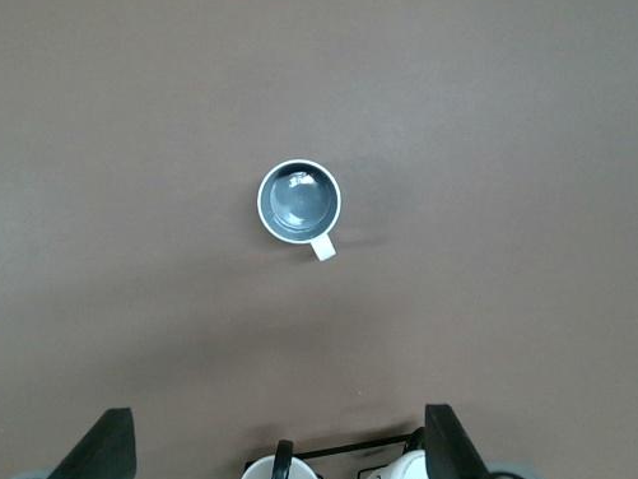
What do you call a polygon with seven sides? A heptagon
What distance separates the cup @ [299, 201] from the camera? About 56.5 cm
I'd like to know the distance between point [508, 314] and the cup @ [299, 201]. About 28.0 cm
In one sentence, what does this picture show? It shows a top-down view of a mug on a plain brownish-grey surface, with dark gripper fingers and some partly visible white and black items at the bottom edge.
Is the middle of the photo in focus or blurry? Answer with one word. Focused
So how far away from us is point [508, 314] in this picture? About 58.6 cm
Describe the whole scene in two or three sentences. A mug with a white rim and handle and a grey-blue interior sits on a plain brownish-grey surface, seen from above. At the bottom edge, two dark gripper fingers reach into view. Between them are parts of white objects, with a thin black bar and other black parts.
